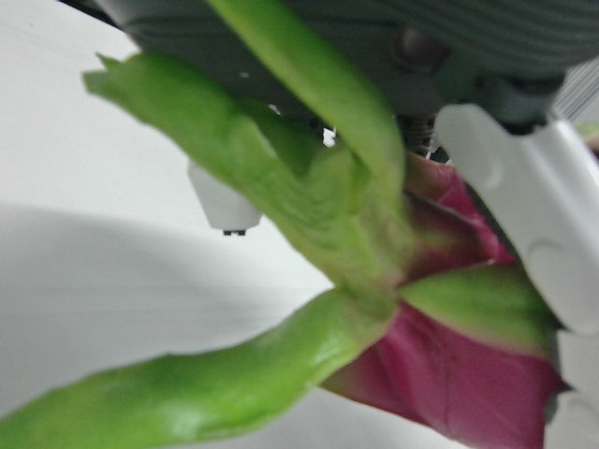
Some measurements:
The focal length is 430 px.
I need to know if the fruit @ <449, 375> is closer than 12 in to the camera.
yep
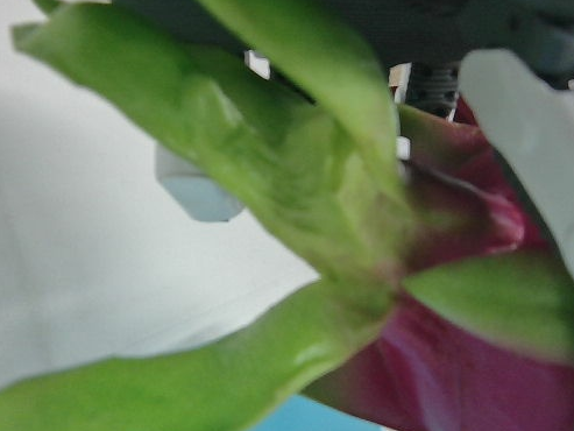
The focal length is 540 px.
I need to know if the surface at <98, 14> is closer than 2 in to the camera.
nope
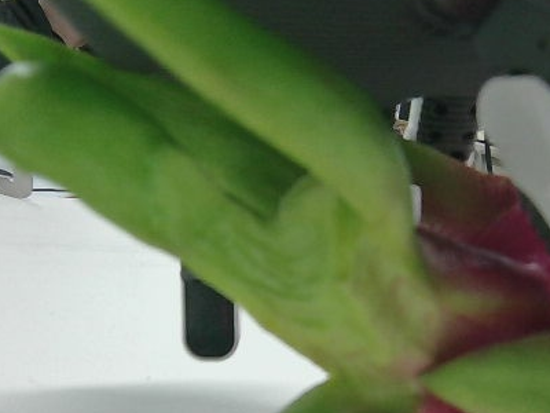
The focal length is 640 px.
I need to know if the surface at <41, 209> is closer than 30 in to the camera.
yep
